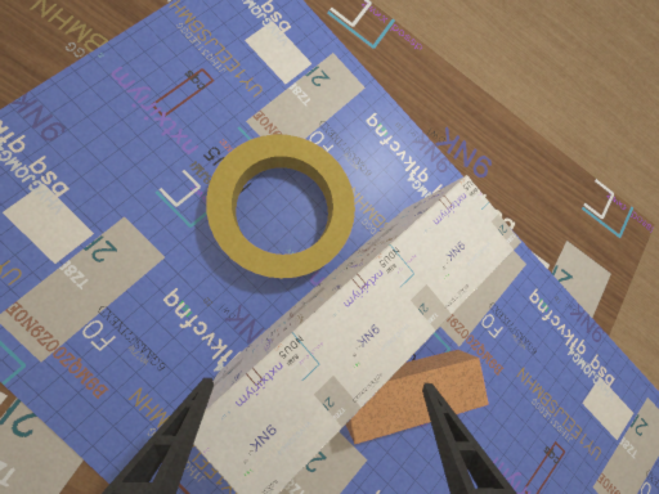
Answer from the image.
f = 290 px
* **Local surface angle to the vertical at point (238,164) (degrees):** 89
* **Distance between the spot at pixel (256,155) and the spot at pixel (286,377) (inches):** 6.2
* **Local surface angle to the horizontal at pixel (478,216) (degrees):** 0
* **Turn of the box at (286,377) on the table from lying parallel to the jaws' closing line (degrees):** 43
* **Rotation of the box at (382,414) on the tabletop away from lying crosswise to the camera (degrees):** 10
